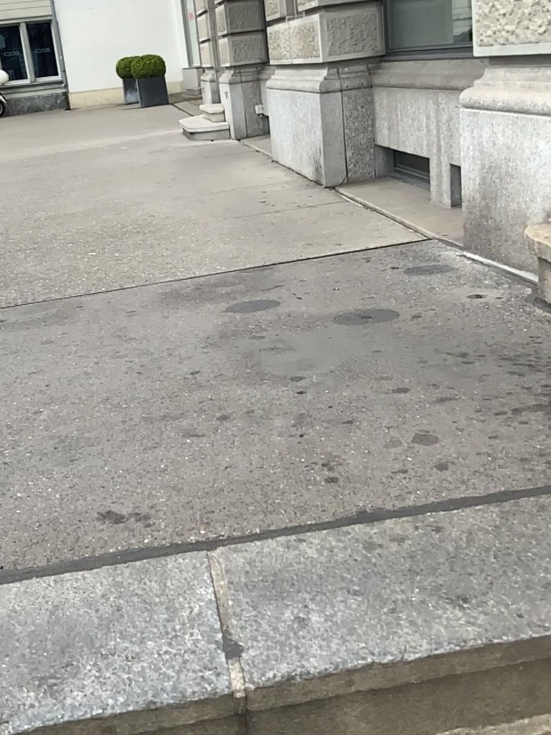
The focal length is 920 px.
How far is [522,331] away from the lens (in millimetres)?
2439

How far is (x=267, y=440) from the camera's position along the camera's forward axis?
190 centimetres

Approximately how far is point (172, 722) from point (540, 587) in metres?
0.53

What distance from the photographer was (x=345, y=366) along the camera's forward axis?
232cm

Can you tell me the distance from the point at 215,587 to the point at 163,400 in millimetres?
908

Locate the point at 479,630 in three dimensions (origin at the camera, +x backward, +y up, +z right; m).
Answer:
(-1.21, -0.34, 0.26)

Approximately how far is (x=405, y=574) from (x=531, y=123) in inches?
76.6

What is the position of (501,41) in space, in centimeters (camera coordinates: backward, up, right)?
(-299, 106, 73)

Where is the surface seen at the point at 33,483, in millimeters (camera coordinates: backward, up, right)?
(-1790, -227, -474)

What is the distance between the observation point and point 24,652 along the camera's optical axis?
1.24 metres

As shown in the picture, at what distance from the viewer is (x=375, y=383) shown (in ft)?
7.09

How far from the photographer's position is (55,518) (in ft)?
5.33

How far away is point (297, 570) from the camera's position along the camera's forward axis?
1.38 metres

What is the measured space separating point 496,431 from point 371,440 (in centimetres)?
24

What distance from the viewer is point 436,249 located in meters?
3.71

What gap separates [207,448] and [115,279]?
2097 millimetres

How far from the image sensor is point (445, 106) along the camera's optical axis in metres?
4.18
